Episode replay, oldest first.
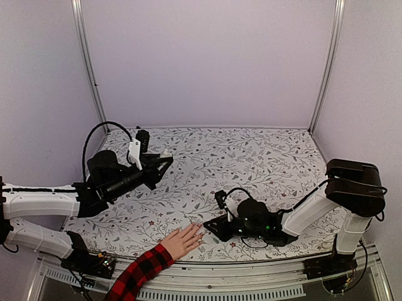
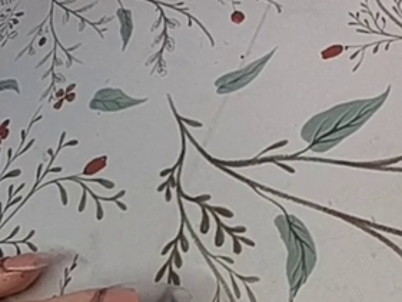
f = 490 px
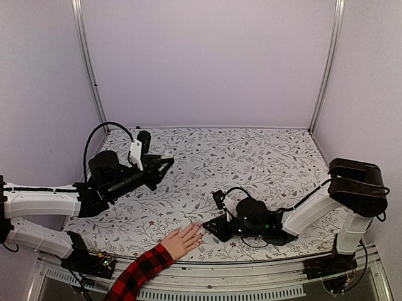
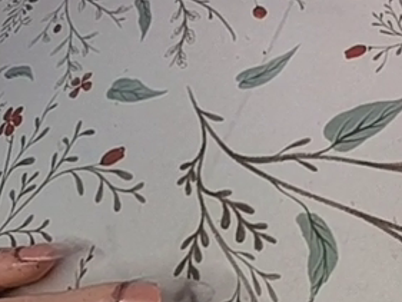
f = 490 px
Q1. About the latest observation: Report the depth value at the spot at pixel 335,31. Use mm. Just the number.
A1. 174

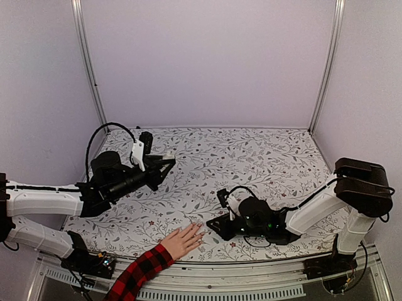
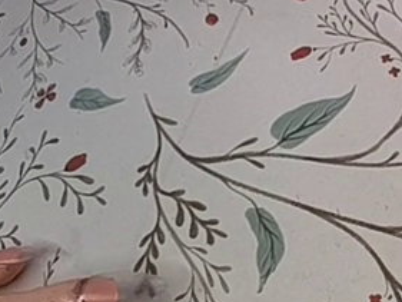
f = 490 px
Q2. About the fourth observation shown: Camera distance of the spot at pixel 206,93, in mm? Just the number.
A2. 186

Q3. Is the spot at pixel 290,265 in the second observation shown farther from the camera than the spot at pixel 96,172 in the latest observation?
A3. no

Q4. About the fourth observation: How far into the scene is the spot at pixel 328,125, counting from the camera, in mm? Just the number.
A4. 155

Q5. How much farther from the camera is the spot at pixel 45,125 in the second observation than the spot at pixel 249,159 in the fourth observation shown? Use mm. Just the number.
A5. 62

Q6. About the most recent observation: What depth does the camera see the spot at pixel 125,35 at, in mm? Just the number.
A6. 230

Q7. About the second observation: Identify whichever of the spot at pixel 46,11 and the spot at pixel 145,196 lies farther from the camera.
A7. spot at pixel 46,11

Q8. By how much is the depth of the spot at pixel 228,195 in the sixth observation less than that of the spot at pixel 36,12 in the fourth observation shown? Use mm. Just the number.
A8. 136

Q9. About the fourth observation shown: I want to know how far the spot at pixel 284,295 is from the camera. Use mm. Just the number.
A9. 132

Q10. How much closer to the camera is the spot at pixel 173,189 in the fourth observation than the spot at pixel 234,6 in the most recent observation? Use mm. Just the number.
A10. 38

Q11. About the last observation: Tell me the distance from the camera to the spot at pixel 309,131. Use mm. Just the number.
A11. 158

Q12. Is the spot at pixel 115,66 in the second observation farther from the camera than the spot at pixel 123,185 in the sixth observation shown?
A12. yes

